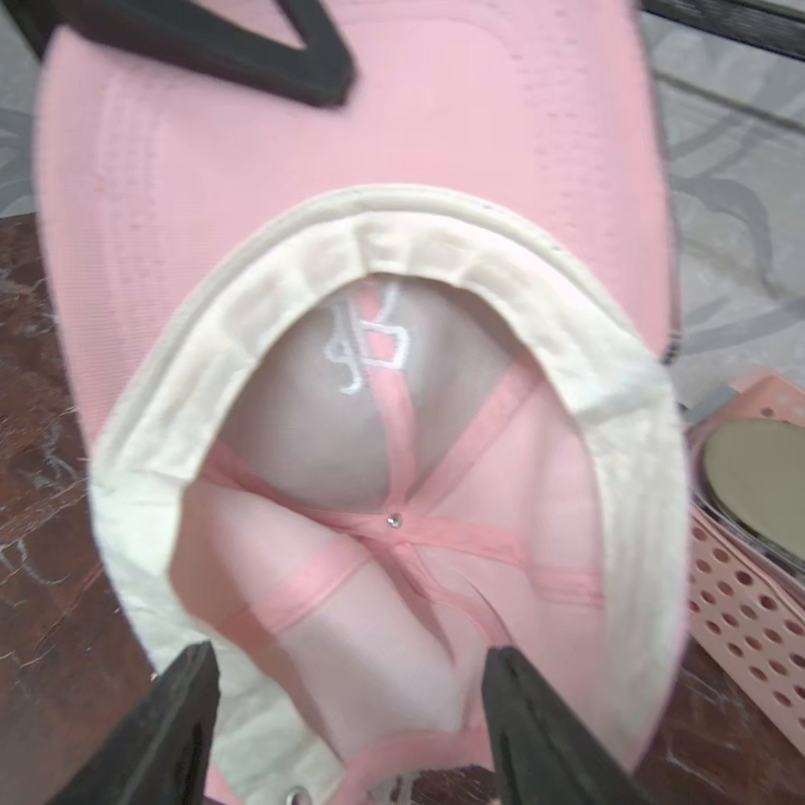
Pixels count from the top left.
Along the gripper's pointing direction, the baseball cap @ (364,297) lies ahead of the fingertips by 0.097 m.
